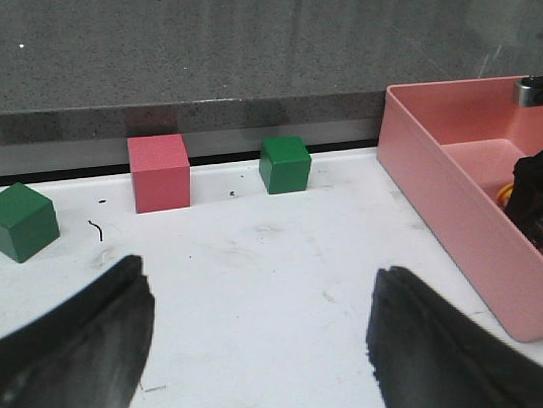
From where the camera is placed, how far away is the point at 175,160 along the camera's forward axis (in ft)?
1.727

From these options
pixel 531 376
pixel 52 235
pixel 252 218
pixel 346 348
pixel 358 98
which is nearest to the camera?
pixel 531 376

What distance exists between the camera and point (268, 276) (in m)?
0.502

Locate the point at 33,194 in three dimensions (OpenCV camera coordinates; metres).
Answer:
(-0.230, -0.009, 0.483)

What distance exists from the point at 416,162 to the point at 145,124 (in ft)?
1.025

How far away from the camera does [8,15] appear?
66.4 centimetres

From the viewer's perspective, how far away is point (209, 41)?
673mm

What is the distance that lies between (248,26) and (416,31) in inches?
10.46

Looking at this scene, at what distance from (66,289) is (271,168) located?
246 mm

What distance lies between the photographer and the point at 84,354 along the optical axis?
7.9cm

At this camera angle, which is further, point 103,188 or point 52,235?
point 103,188

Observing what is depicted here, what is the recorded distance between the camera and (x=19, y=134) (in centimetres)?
52.3

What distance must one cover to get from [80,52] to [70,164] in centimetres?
14.8

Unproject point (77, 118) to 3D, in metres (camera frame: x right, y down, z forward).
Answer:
(-0.207, -0.091, 0.529)

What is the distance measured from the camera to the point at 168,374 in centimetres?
41.5

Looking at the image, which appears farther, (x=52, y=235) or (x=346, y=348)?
(x=52, y=235)

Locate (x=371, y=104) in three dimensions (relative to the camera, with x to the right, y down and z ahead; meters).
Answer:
(0.128, -0.126, 0.628)

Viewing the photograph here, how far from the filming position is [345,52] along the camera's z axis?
689 mm

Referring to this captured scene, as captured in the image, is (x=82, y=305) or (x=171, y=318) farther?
(x=171, y=318)

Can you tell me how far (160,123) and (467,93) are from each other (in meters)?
0.397

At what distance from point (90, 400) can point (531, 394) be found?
0.219 feet

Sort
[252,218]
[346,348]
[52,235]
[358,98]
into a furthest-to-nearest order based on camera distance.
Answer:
1. [358,98]
2. [252,218]
3. [52,235]
4. [346,348]

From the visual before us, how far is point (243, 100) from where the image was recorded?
1.871ft
